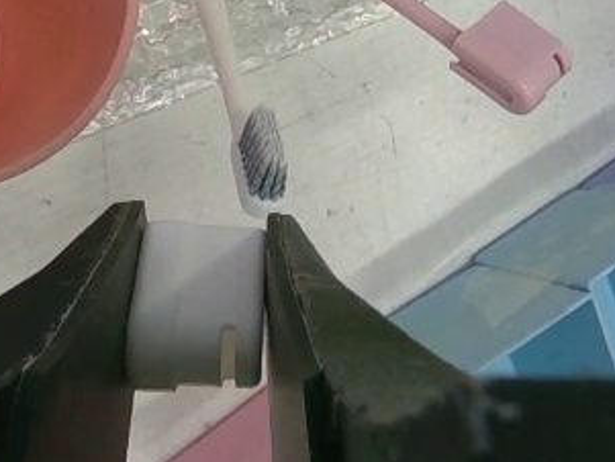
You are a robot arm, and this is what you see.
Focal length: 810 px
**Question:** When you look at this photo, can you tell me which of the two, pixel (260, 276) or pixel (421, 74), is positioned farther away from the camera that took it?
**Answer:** pixel (421, 74)

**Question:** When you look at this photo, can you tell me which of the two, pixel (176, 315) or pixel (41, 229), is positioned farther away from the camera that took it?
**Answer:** pixel (41, 229)

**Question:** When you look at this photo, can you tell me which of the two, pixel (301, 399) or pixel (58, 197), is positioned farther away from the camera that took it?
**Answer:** pixel (58, 197)

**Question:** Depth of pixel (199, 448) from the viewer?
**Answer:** 12.7 inches

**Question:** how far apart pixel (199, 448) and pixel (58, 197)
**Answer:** 4.4 inches

